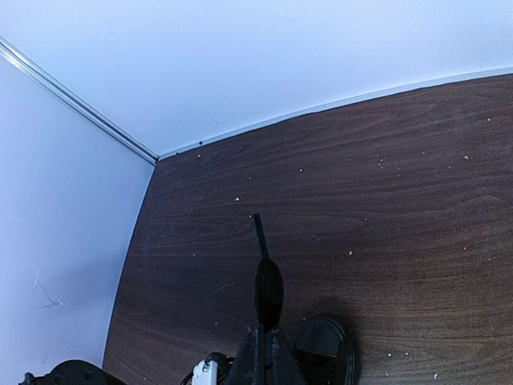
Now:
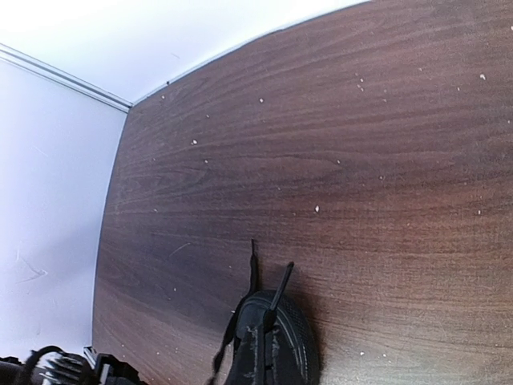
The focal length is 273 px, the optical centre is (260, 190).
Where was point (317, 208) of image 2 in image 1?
[350, 253]
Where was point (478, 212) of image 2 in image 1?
[463, 248]
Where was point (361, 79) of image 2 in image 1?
[381, 159]
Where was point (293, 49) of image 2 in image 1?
[326, 131]
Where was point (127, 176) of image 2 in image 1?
[158, 222]
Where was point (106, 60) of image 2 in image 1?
[148, 113]
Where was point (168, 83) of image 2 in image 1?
[201, 143]
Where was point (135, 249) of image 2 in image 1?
[169, 289]
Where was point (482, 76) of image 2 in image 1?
[466, 157]
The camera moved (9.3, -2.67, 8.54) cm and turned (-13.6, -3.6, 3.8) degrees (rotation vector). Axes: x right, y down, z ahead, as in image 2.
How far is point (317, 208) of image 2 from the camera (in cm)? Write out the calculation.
Same point in image 1: (350, 253)
Lens distortion: too large to triangulate
Depth by eye ≈ 27.6 cm
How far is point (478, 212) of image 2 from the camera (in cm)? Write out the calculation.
Same point in image 1: (463, 248)
Lens distortion: too large to triangulate
Depth by eye ≈ 17.8 cm
